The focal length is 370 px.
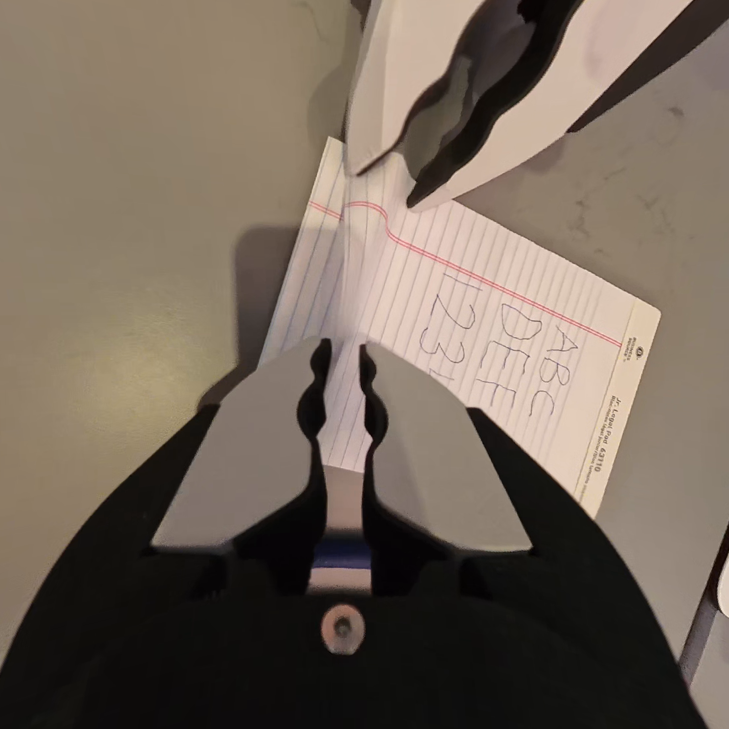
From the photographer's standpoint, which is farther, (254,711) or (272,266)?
(272,266)

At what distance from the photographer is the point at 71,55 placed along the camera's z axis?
0.385ft

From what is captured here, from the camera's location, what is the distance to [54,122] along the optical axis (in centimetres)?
11.7

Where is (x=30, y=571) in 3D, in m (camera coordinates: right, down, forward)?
(-0.120, 0.074, 0.123)

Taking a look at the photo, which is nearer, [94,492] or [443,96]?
[94,492]

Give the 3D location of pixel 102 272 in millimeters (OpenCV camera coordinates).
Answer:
(-92, -32, 125)

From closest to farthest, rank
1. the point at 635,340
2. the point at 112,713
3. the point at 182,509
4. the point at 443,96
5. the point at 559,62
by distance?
the point at 112,713, the point at 182,509, the point at 559,62, the point at 443,96, the point at 635,340

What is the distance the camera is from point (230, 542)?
60 mm

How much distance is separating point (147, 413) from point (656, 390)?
0.27 m

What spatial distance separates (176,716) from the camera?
1.53 inches

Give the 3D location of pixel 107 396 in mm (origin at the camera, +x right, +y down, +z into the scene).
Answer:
(-94, 12, 128)

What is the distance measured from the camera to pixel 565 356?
200 millimetres

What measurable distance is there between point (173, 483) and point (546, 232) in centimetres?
19.7

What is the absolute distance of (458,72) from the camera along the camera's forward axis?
16.6cm

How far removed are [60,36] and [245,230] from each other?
0.08m

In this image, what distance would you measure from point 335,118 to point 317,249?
0.05m

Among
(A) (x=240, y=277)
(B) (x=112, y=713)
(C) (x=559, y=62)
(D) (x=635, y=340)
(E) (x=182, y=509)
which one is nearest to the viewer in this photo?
(B) (x=112, y=713)

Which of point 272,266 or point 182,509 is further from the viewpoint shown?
point 272,266

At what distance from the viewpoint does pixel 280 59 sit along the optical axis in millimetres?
141

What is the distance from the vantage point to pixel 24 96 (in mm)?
114

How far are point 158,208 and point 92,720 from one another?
0.456ft

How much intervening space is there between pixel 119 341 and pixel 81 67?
0.09m

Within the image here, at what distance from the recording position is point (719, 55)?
22.1 centimetres
